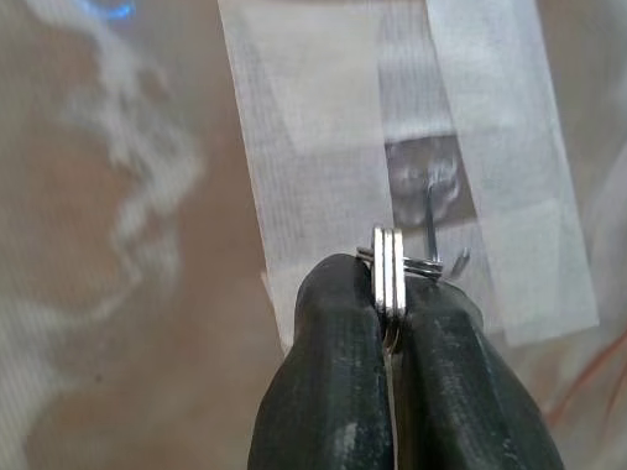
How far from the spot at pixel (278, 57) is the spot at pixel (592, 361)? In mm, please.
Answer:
135
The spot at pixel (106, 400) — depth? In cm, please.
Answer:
12.0
